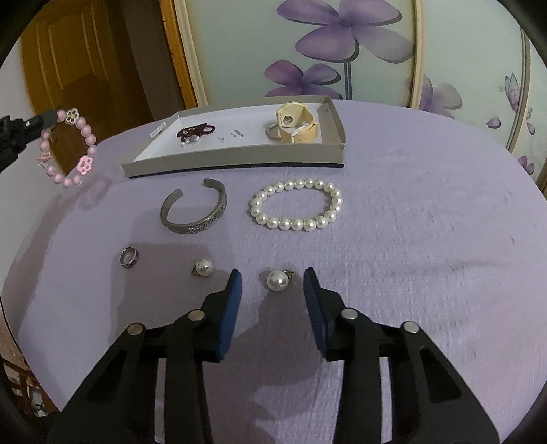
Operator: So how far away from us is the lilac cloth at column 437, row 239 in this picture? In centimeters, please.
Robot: 13.6 centimeters
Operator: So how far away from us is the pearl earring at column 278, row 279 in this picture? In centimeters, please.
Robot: 12.7 centimeters
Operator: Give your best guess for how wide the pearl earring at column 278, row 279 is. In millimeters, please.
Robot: 13 millimeters
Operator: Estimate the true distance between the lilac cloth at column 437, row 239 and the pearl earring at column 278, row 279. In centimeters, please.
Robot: 13.6 centimeters
